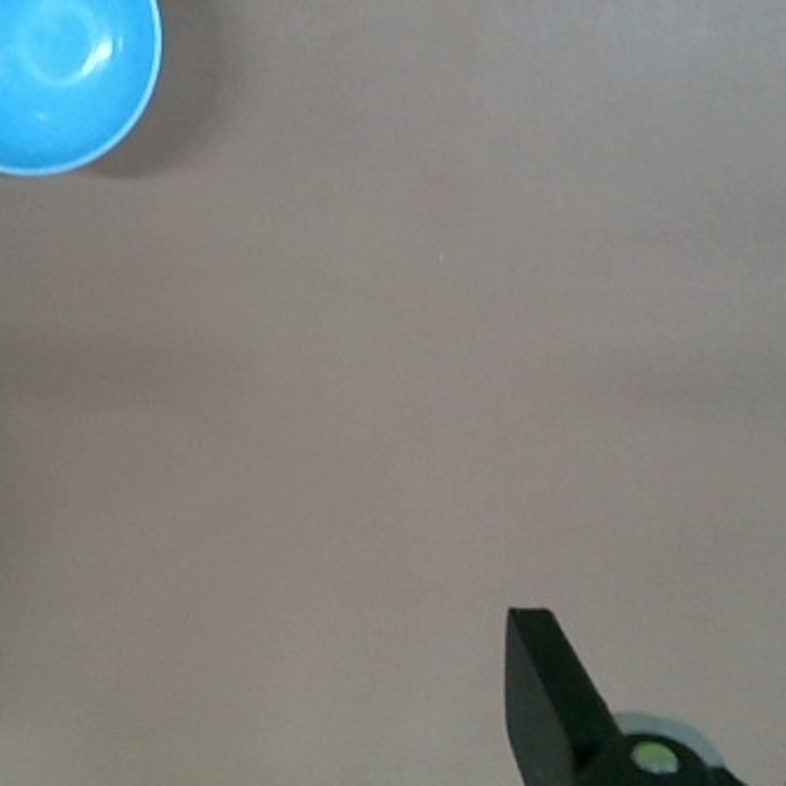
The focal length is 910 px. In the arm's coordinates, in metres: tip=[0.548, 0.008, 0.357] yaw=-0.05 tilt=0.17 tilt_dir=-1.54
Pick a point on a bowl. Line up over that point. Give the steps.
Bowl: at (19, 5)
Spot straight below the gripper: (271, 230)
Offset right in the image ≈ -0.128 m
Offset up in the image ≈ 0.125 m
Image right, in the arm's axes = (cos(yaw), sin(yaw)) = (cos(-0.05), sin(-0.05)) = (0.999, -0.050)
Image up, in the arm's axes = (-sin(yaw), cos(yaw)) = (0.050, 0.999)
Move = offset right × image right + offset up × image up = -0.128 × (0.999, -0.050) + 0.125 × (0.050, 0.999) = (-0.122, 0.131) m
Target = tip + move = (0.548, 0.008) + (-0.122, 0.131) = (0.426, 0.139) m
Length of the move = √((-0.122)² + 0.131²) = 0.179 m
Lined up before the move (within 0.02 m)? 0.179 ≥ 0.02, so no
